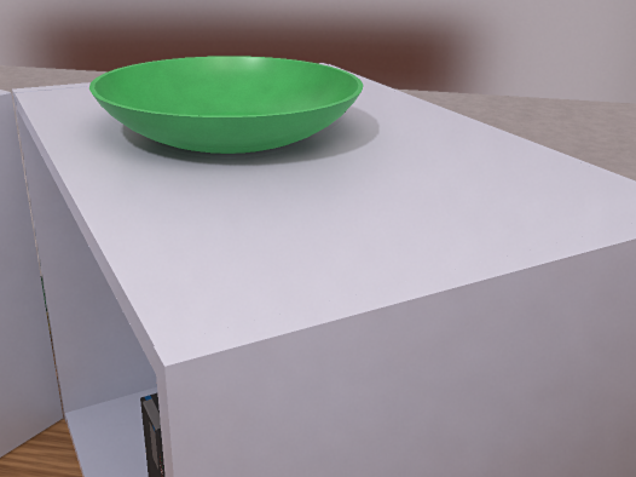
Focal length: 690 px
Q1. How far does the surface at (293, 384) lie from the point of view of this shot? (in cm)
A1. approx. 24 cm

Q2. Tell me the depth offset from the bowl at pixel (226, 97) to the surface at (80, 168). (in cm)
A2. approx. -11 cm

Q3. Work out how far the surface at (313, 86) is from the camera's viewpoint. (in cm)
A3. approx. 47 cm

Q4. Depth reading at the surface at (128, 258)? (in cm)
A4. approx. 28 cm

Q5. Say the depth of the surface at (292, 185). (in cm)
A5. approx. 36 cm

